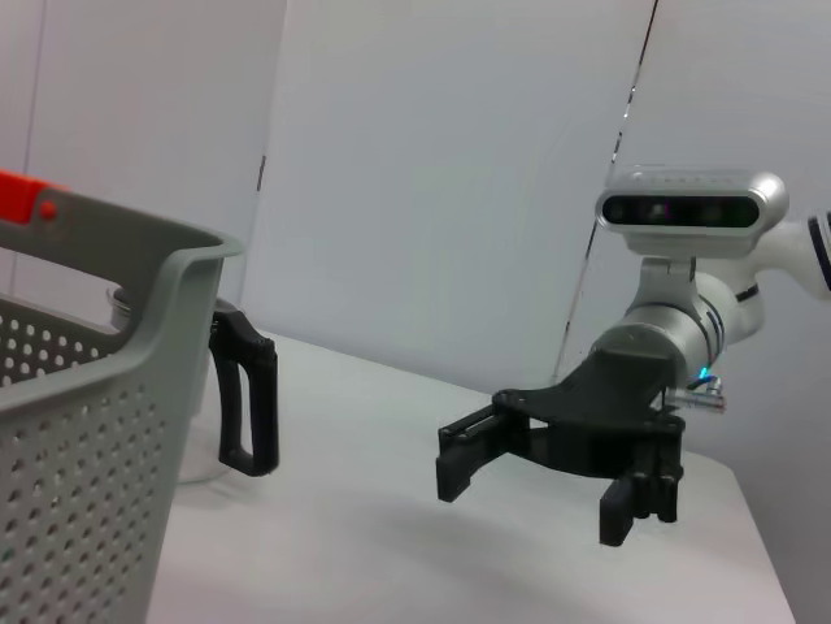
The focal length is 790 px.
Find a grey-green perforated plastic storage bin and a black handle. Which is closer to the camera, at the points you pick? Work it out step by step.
Grey-green perforated plastic storage bin: pixel (96, 403), depth: about 27.3 cm
Black handle: pixel (238, 345), depth: about 50.7 cm
Comparison: 27.3 < 50.7
Closer: grey-green perforated plastic storage bin
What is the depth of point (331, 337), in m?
0.95
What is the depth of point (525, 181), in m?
0.86
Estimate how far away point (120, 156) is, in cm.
66.5
